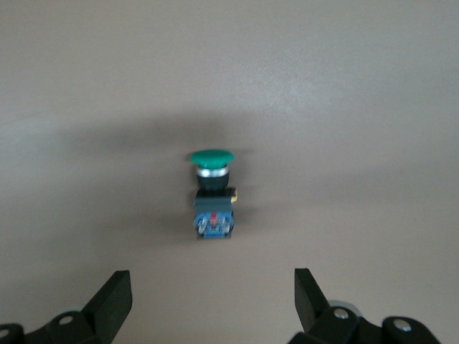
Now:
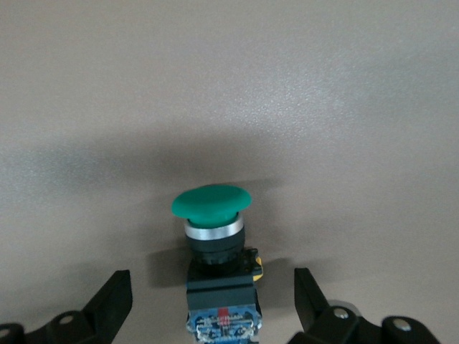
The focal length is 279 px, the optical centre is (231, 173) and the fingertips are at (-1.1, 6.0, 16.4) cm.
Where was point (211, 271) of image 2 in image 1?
[208, 193]
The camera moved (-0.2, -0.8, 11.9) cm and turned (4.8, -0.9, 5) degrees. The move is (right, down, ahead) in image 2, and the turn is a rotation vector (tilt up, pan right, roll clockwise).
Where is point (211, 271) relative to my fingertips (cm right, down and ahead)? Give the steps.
Same point in image 1: (208, 193)
Lens distortion: small
Corrected for the turn = (208, 193) rotated by (-4.8, 0.9, -5) degrees = (215, 218)
Parallax in y = 218 - 271 = -53 px
Pixels from centre = 218 - 173 = 45 px
Depth = (focal length * move down - pixels from centre * move ahead) / parallax = (279 * (-0.8) - 45 * 11.9) / (-53) = (-223.2 - 535.5) / (-53) = -758.7 / (-53) = 14.3 cm
Right of the camera = (x - centre x) * depth / focal length = (211 - 231) * 14.3 / 279 = -1.0 cm
Down from the camera = (y - centre y) * depth / focal length = (271 - 173) * 14.3 / 279 = 5.0 cm
Offset = (right, down, depth) - fingertips = (-1.0, 5.0, 14.3) - (-1.1, 6.0, 16.4) = (0.1, -1.0, -2.1) cm
Would closing now pinch that exact spot? maybe
